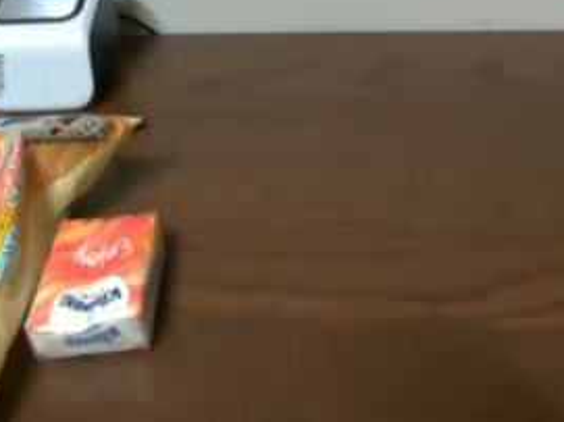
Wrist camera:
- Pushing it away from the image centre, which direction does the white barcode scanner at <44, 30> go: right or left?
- Left.
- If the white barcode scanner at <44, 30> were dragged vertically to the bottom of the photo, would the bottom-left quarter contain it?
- Yes.
